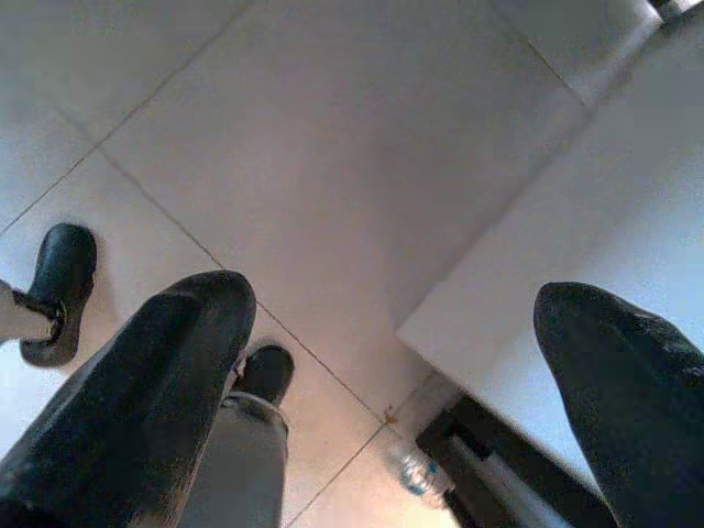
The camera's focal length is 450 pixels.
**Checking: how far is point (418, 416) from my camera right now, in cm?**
67.3 cm.

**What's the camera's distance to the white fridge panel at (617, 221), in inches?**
15.1 in.

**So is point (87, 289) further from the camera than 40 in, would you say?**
No.

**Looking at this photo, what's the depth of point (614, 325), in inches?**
2.9 in.

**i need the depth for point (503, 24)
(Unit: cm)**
66.0 cm.

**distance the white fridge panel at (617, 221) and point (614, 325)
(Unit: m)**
0.366 m.

